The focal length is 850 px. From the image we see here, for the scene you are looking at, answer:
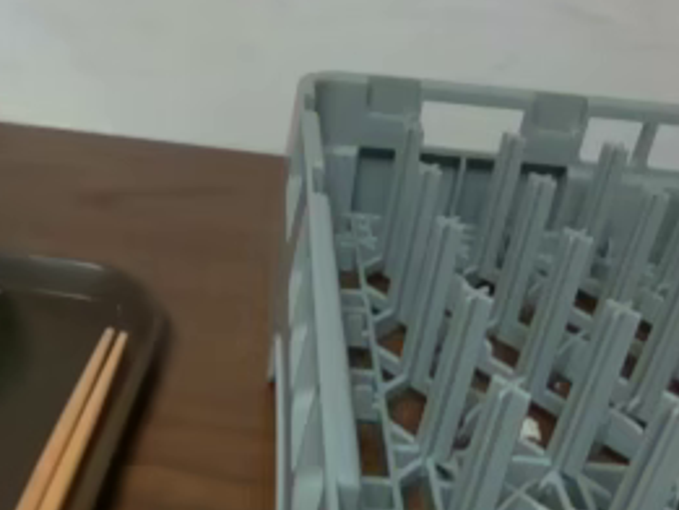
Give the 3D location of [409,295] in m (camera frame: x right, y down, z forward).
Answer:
(0.033, 0.020, 0.427)

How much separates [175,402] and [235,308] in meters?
0.083

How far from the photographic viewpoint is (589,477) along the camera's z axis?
0.343m

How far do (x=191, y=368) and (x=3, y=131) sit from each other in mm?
300

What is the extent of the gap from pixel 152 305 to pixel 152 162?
0.631 feet

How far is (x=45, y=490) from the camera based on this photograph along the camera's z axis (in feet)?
0.985

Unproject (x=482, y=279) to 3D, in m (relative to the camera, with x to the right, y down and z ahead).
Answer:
(0.078, 0.014, 0.483)

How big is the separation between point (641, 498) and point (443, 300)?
116 mm

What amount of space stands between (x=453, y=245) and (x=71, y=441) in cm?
17.3

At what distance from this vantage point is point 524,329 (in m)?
0.440

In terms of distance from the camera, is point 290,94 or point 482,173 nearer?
point 482,173

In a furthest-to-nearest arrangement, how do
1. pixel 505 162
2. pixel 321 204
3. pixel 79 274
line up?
pixel 505 162, pixel 79 274, pixel 321 204

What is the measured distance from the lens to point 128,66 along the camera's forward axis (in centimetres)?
58.8

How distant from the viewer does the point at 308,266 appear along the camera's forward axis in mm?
292

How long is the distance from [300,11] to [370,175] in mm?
155

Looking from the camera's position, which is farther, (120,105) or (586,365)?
(120,105)

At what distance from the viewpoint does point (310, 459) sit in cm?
21.8

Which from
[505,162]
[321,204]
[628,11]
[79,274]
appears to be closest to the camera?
[321,204]

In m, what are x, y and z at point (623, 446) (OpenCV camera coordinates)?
(0.116, 0.079, 0.366)

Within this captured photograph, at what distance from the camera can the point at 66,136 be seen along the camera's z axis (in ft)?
1.963

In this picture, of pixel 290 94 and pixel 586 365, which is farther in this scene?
pixel 290 94

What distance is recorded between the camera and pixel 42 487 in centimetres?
30.0

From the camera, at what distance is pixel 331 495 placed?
0.188 metres
